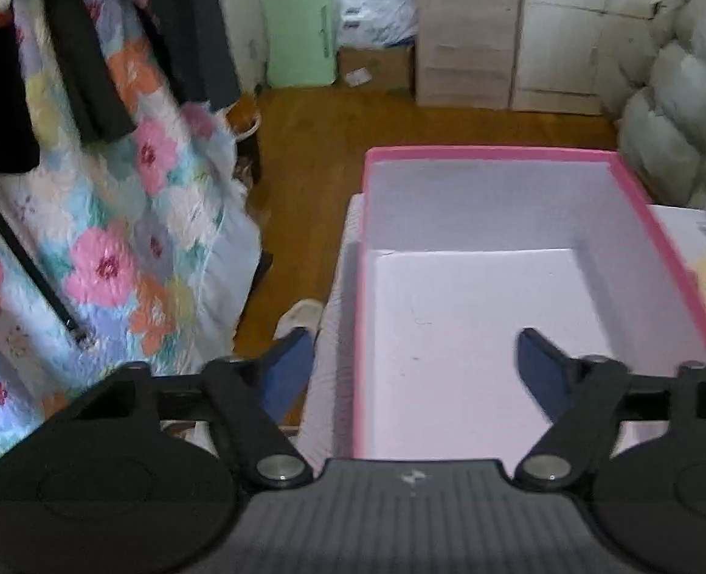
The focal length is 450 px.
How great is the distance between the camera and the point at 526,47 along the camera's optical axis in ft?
5.50

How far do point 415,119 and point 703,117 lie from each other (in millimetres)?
1347

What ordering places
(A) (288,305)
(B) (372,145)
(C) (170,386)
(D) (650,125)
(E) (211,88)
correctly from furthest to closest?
(B) (372,145) → (A) (288,305) → (D) (650,125) → (E) (211,88) → (C) (170,386)

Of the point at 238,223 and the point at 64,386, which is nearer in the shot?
the point at 64,386

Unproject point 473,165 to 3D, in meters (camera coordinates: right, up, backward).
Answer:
(0.090, 0.090, -0.324)

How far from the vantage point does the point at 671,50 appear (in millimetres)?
820

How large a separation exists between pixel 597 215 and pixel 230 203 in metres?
0.96

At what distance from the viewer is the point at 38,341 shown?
2.020ft

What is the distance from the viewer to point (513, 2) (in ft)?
5.06

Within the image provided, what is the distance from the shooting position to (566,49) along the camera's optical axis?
5.382 feet

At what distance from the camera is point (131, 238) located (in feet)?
2.69

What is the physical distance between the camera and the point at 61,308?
63.3 centimetres

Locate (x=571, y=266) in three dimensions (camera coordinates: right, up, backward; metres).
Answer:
(0.194, 0.015, -0.373)

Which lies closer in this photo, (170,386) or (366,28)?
(170,386)

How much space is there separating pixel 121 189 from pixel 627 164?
1205 millimetres

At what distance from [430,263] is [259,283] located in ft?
3.38

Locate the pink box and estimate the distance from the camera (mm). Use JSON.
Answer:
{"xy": [618, 270], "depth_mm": 323}

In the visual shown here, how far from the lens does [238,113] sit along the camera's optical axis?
1449mm
